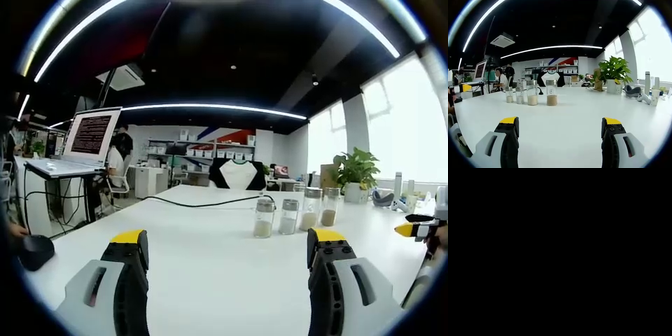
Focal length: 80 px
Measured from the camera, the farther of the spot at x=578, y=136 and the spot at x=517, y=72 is the spot at x=517, y=72.
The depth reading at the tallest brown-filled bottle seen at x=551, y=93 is 34.4 centimetres.
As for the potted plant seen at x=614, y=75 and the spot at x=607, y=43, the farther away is the spot at x=607, y=43.
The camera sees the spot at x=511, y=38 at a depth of 222.0 centimetres.
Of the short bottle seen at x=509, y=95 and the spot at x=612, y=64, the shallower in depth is the short bottle seen at x=509, y=95.
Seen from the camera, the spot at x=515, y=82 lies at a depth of 322.2 centimetres.
